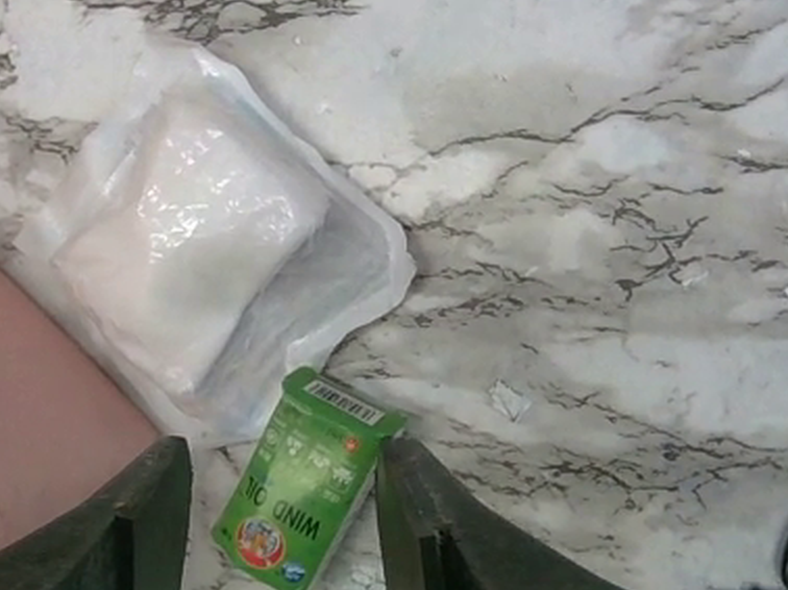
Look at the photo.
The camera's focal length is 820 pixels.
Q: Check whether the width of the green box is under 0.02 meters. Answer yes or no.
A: No.
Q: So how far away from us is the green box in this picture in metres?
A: 0.224 meters.
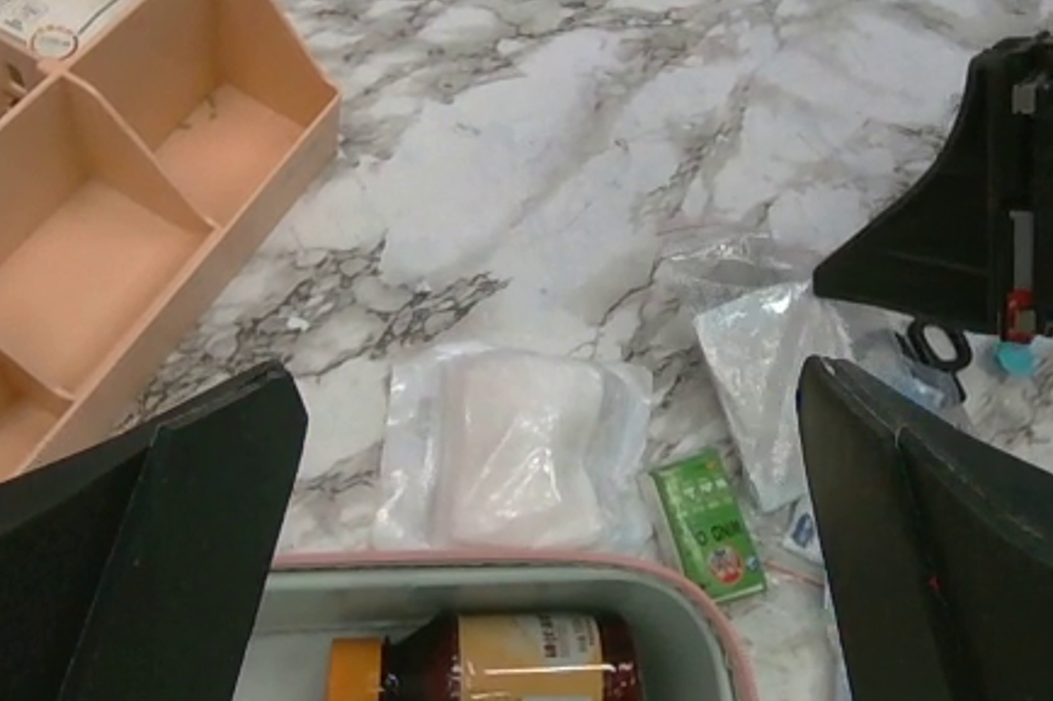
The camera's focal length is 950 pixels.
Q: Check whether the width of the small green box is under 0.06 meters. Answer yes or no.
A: Yes.
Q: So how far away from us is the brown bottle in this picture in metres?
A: 0.297 meters.
